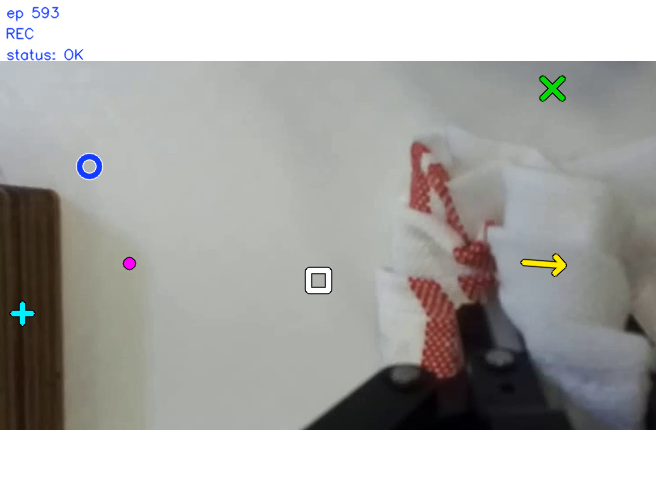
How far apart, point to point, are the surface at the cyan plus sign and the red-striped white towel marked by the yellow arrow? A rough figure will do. ~205 millimeters
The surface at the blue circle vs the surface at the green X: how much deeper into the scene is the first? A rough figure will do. Around 87 millimeters deeper.
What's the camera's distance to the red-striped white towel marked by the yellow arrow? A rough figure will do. I'd say 132 millimeters.
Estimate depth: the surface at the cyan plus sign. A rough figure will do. Estimated at 258 millimeters.
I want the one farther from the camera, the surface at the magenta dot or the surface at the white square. I'd go with the surface at the magenta dot.
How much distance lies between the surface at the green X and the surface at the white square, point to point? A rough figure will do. It's about 94 millimeters.
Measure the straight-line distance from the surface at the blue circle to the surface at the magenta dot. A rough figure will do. It's about 40 millimeters.
